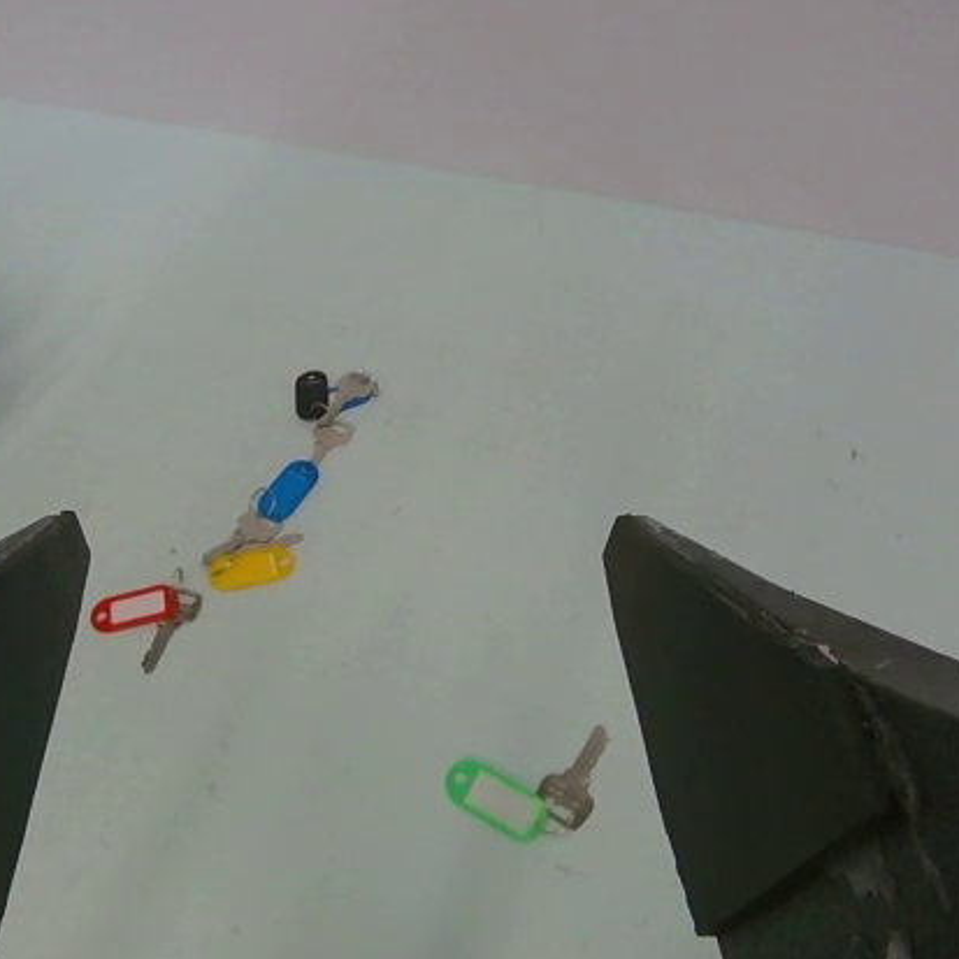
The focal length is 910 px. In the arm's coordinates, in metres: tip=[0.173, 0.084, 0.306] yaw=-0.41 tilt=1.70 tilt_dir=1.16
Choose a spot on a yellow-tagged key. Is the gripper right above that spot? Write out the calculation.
Yellow-tagged key: pixel (265, 563)
Spot straight below the gripper: below the image
Offset right in the image ~ -0.070 m
Offset up in the image ~ 0.217 m
Image right, in the arm's axes = (cos(yaw), sin(yaw)) = (cos(-0.41), sin(-0.41)) = (0.917, -0.399)
Image up, in the arm's axes = (-sin(yaw), cos(yaw)) = (0.399, 0.917)
Move = offset right * image right + offset up * image up = -0.070 * (0.917, -0.399) + 0.217 * (0.399, 0.917) = (0.022, 0.227) m
New position = tip + move = (0.173, 0.084) + (0.022, 0.227) = (0.195, 0.311) m
Length of the move = sqrt(0.022**2 + 0.227**2) = 0.228 m
Lined up (within 0.02 m)? 0.228 >= 0.02, so no
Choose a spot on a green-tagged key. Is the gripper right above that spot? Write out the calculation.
Green-tagged key: pixel (477, 788)
Spot straight below the gripper: below the image
Offset right in the image ~ 0.035 m
Offset up in the image ~ 0.090 m
Image right, in the arm's axes = (cos(yaw), sin(yaw)) = (cos(-0.41), sin(-0.41)) = (0.917, -0.399)
Image up, in the arm's axes = (-sin(yaw), cos(yaw)) = (0.399, 0.917)
Move = offset right * image right + offset up * image up = 0.035 * (0.917, -0.399) + 0.090 * (0.399, 0.917) = (0.068, 0.069) m
New position = tip + move = (0.173, 0.084) + (0.068, 0.069) = (0.241, 0.153) m
Length of the move = sqrt(0.068**2 + 0.069**2) = 0.097 m
Lined up (within 0.02 m)? 0.097 >= 0.02, so no
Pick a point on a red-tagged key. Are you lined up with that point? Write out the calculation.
Red-tagged key: pixel (147, 607)
Spot straight below the gripper: below the image
Offset right in the image ~ -0.134 m
Offset up in the image ~ 0.194 m
Image right, in the arm's axes = (cos(yaw), sin(yaw)) = (cos(-0.41), sin(-0.41)) = (0.917, -0.399)
Image up, in the arm's axes = (-sin(yaw), cos(yaw)) = (0.399, 0.917)
Move = offset right * image right + offset up * image up = -0.134 * (0.917, -0.399) + 0.194 * (0.399, 0.917) = (-0.045, 0.231) m
New position = tip + move = (0.173, 0.084) + (-0.045, 0.231) = (0.128, 0.315) m
Length of the move = sqrt((-0.045)**2 + 0.231**2) = 0.235 m
Lined up (within 0.02 m)? 0.235 >= 0.02, so no
